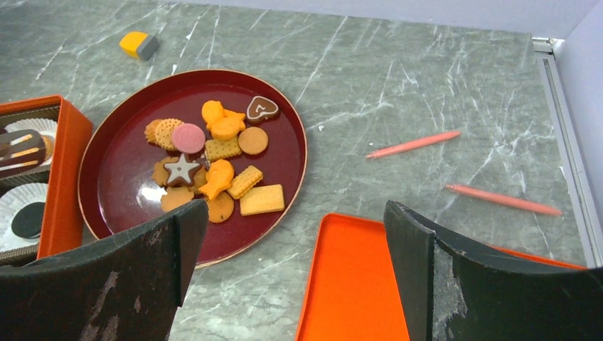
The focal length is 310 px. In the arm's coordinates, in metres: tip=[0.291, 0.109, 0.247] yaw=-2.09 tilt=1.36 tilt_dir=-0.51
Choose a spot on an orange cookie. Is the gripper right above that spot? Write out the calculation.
Orange cookie: at (254, 136)
Where the gripper would land: (310, 280)
Gap right in the picture ~ -0.078 m
Gap up in the picture ~ 0.191 m
Picture right, in the arm's axes = (cos(yaw), sin(yaw)) = (cos(-2.09), sin(-2.09)) = (-0.496, -0.868)
Picture up, in the arm's axes = (-sin(yaw), cos(yaw)) = (0.868, -0.496)
Move = gap right * picture right + gap up * picture up = -0.078 * (-0.496, -0.868) + 0.191 * (0.868, -0.496) = (0.204, -0.027) m
Target = tip + move = (0.291, 0.109) + (0.204, -0.027) = (0.495, 0.082) m
Length of the move = sqrt(0.204**2 + (-0.027)**2) = 0.206 m
Lined up (within 0.02 m)? 0.206 >= 0.02, so no
